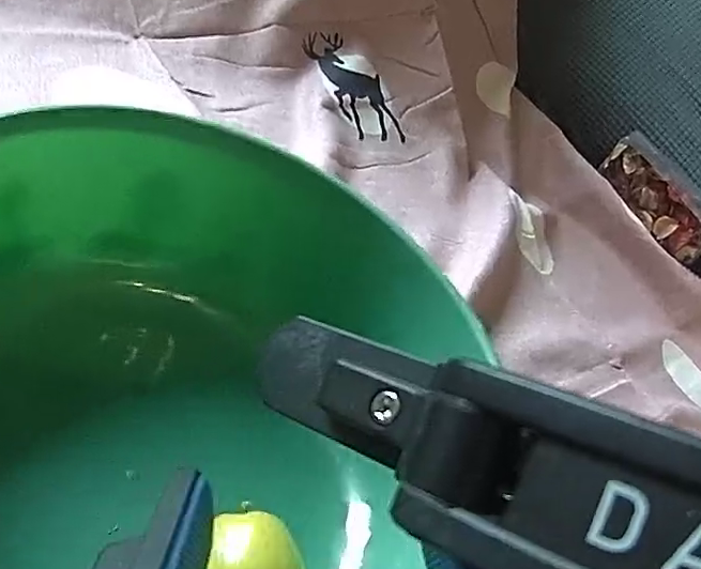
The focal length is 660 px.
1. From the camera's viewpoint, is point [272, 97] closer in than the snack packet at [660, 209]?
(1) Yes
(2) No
(1) Yes
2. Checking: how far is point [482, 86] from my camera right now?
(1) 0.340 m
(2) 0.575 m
(2) 0.575 m
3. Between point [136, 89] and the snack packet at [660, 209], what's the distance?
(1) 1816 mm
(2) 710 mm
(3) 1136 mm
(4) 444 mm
(4) 444 mm
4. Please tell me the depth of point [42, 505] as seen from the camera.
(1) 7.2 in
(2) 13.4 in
(1) 7.2 in
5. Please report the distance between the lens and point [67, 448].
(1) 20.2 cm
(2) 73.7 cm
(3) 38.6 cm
(1) 20.2 cm
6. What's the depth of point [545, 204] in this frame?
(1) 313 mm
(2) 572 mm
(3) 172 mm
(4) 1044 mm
(2) 572 mm
